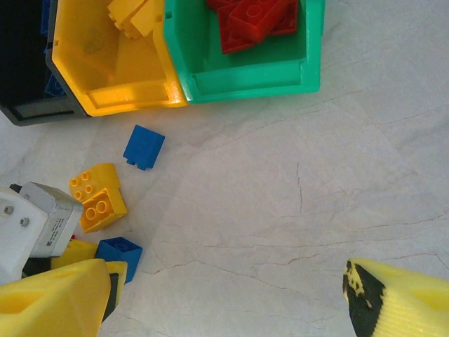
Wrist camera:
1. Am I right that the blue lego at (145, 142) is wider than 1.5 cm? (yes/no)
Yes.
